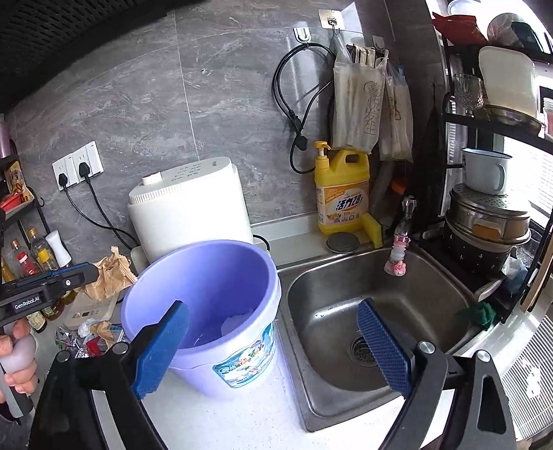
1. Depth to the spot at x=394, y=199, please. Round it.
Approximately 58cm.
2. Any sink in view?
yes
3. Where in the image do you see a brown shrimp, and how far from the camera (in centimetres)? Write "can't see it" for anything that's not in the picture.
can't see it
